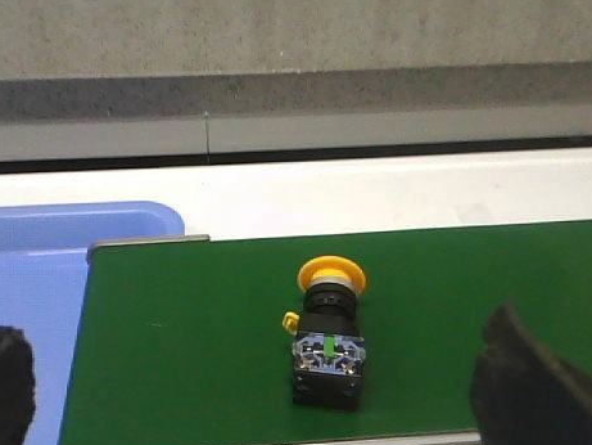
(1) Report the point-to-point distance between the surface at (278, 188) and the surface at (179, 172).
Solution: 95mm
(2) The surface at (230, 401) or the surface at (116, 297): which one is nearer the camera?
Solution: the surface at (230, 401)
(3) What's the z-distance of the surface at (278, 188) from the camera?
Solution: 569mm
